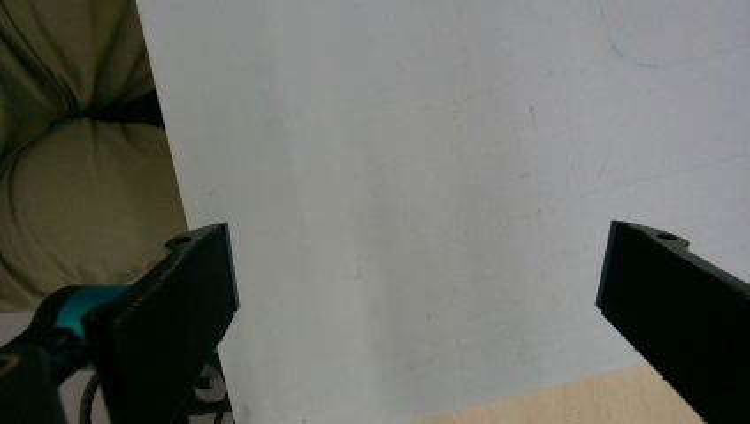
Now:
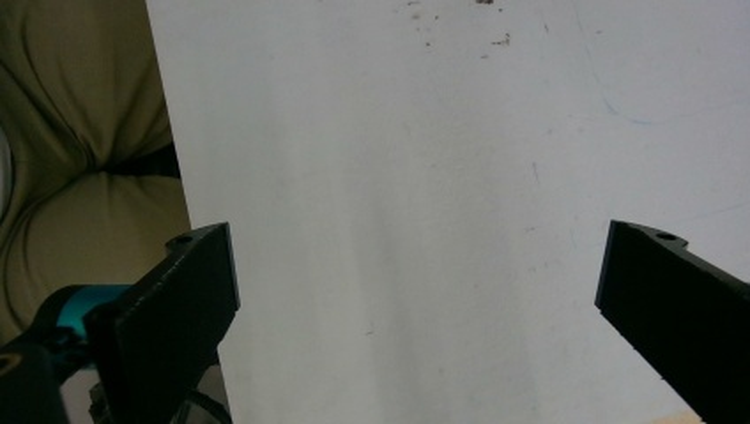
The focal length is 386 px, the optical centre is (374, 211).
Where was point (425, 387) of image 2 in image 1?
[413, 332]
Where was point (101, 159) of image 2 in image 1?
[83, 104]
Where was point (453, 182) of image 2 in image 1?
[447, 126]
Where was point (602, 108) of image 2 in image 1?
[607, 49]
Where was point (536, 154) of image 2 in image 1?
[535, 98]
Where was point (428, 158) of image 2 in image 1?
[422, 100]
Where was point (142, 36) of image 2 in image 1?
out of view
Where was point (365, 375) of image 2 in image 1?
[353, 319]
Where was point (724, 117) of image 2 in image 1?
[737, 60]
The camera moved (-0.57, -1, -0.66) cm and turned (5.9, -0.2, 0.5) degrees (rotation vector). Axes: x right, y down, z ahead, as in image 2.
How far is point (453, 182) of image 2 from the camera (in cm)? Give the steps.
In image 1: (447, 126)
Lens distortion: small
Corrected for the turn = (447, 126) rotated by (-5.9, 0.2, -0.5) degrees = (447, 166)
Parallax in y = 166 − 182 = -16 px
Pixels from centre = 166 − 211 = -45 px
Depth = (focal length × move down − pixels from centre × move ahead) / parallax = (386 × (-1) − (-45) × (-0.66)) / (-16) = (-386 − 29.7) / (-16) = -415.7 / (-16) = 26.0 cm
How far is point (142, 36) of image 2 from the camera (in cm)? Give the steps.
In image 1: out of view, so can't triangulate
Estimated depth ≈ 40.0 cm
